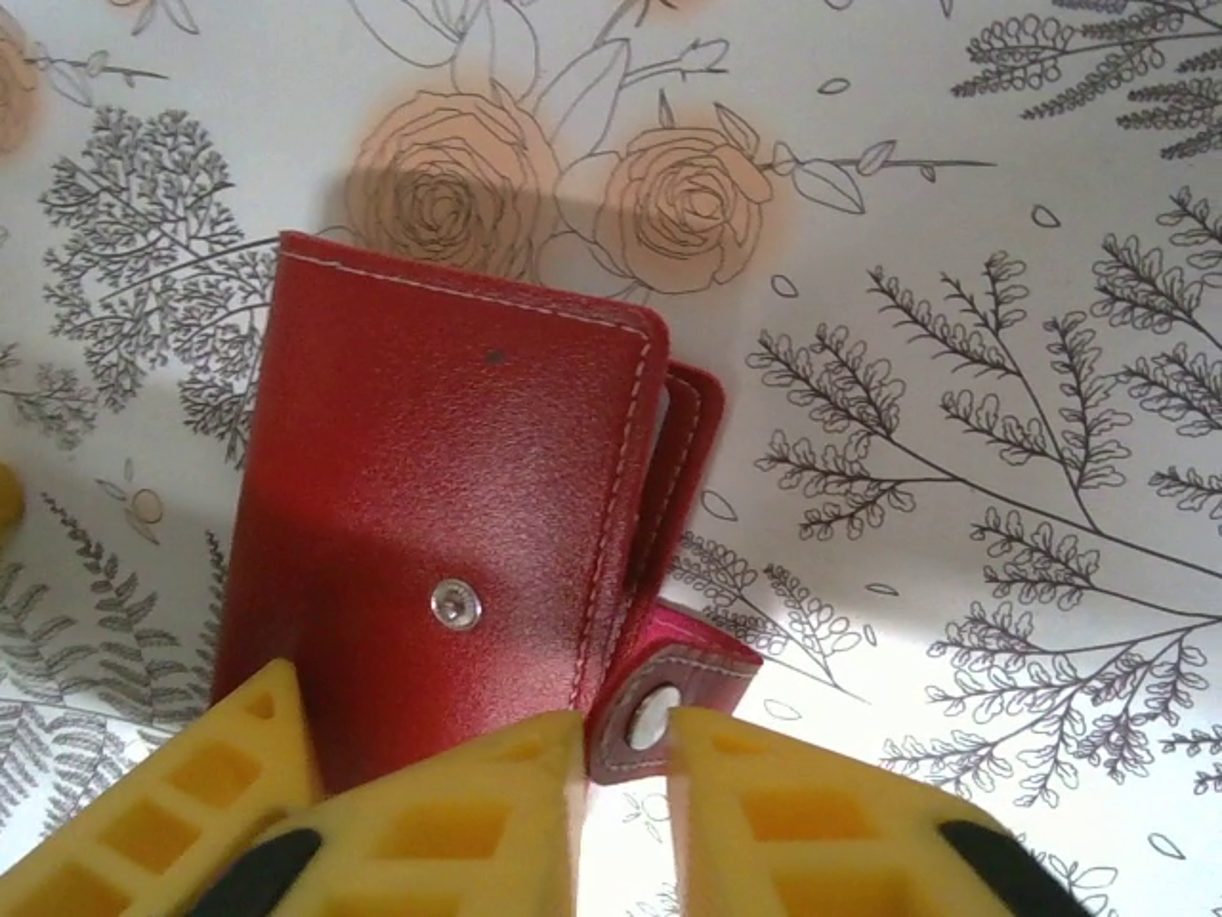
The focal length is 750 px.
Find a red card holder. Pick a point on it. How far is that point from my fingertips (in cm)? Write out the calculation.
Where the fingertips would meet: at (626, 742), depth: about 9.3 cm
Red card holder: at (468, 491), depth: about 11.1 cm
Forward = object depth - fingertip depth = 11.1 - 9.3 = 1.8 cm
Right of the fingertips: about -2.3 cm
Down from the fingertips: about -3.1 cm
Distance = sqrt(forward^2 + right^2 + down^2) = sqrt(1.8^2 + (-2.3)^2 + (-3.1)^2) = 4.3 cm
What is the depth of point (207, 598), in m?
0.155
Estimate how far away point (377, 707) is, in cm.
12.3
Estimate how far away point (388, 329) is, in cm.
11.0
